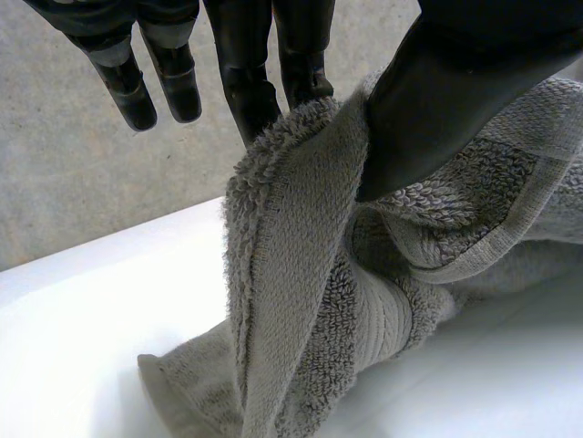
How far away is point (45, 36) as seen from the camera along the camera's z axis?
515 millimetres

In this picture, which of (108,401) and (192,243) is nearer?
(108,401)

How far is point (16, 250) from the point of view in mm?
570

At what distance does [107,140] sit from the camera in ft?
1.933

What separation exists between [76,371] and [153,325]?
0.243 feet

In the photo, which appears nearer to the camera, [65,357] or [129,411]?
[129,411]

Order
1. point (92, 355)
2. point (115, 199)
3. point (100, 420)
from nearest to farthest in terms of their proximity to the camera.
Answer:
point (100, 420) → point (92, 355) → point (115, 199)

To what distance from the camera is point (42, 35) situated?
51.3 cm

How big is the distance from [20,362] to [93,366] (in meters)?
0.089

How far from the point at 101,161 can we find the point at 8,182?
13.3 cm

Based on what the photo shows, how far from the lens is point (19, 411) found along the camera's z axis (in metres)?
0.287

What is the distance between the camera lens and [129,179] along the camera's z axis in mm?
621

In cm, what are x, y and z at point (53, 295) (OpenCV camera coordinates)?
(-30.4, 9.3, 45.0)

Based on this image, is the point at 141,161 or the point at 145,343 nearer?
the point at 145,343

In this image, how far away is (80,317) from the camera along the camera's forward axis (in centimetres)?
39.3

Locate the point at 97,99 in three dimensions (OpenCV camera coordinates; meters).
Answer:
(-0.311, -0.196, 0.566)

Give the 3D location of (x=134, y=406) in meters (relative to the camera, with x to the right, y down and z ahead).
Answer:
(-0.120, 0.140, 0.269)

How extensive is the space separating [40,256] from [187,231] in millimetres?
253

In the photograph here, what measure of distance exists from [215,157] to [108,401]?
0.482 m

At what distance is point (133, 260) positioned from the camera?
500mm

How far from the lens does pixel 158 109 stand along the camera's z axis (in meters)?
0.610

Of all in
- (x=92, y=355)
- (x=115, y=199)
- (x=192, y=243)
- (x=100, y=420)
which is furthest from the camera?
(x=115, y=199)

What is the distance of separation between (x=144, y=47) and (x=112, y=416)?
53.8cm
